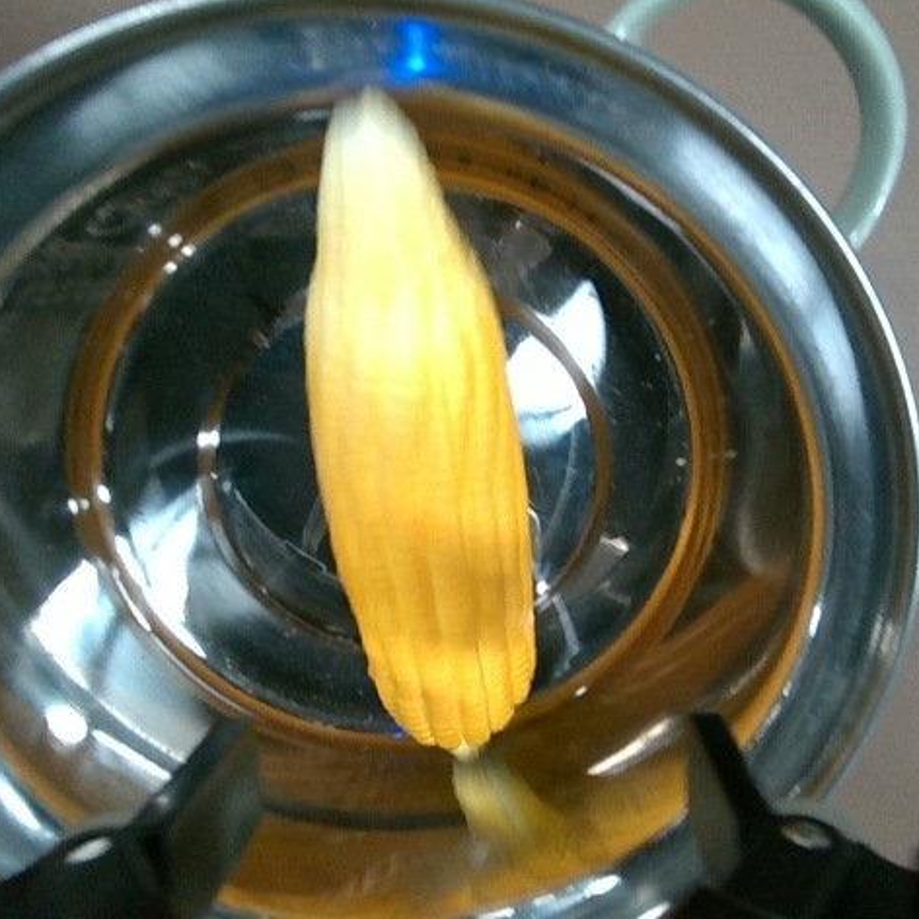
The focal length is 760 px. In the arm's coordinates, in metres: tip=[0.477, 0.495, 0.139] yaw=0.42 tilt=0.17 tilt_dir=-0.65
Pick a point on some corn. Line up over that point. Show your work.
Corn: at (417, 452)
Spot straight below the gripper: (471, 653)
Gap right in the image ≈ -0.011 m
Gap up in the image ≈ 0.057 m
Image right, in the arm's axes = (cos(yaw), sin(yaw)) = (cos(0.42), sin(0.42)) = (0.913, 0.408)
Image up, in the arm's axes = (-sin(yaw), cos(yaw)) = (-0.408, 0.913)
Move = gap right · image right + gap up · image up = -0.011 · (0.913, 0.408) + 0.057 · (-0.408, 0.913) = (-0.033, 0.048) m
Target = tip + move = (0.477, 0.495) + (-0.033, 0.048) = (0.444, 0.543) m
Length of the move = √((-0.033)² + 0.048²) = 0.058 m
Lined up before moving (within 0.02 m)? 0.058 ≥ 0.02, so no
